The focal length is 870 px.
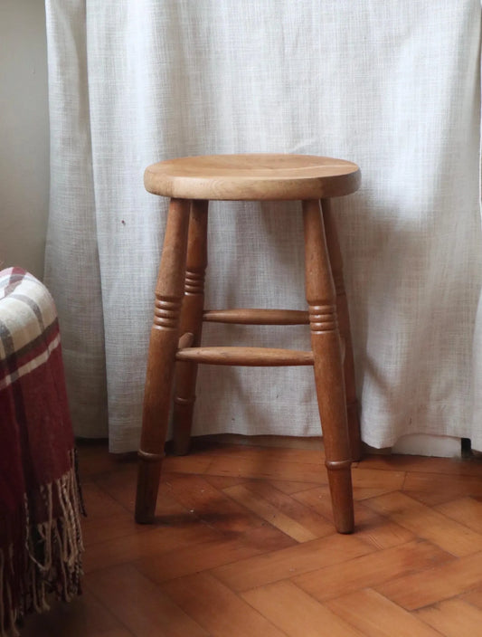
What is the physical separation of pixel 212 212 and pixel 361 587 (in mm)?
624

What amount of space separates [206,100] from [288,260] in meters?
0.28

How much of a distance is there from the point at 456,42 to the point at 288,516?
0.71 m

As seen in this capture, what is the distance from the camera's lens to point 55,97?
1.34 m

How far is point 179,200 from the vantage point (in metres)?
1.14

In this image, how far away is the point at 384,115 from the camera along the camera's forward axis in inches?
51.2

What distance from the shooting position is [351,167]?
3.86 ft

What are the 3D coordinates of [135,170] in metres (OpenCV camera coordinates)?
(-0.16, -0.23, 1.34)

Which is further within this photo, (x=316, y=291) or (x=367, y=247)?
(x=367, y=247)

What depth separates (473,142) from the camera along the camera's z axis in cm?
130

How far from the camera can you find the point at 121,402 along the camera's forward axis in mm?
1396

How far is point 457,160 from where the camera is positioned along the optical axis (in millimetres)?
1286

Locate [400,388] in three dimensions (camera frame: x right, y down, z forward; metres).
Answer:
(0.25, 0.11, 1.37)

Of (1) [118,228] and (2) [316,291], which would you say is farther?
(1) [118,228]

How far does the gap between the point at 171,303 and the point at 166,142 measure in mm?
299

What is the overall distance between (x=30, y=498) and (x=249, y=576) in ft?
1.10

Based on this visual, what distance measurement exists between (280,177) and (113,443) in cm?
56

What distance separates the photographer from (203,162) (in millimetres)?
1222

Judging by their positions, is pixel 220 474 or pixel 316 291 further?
pixel 220 474

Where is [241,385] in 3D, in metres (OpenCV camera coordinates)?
(0.00, 0.11, 1.46)

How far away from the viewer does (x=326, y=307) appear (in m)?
1.14
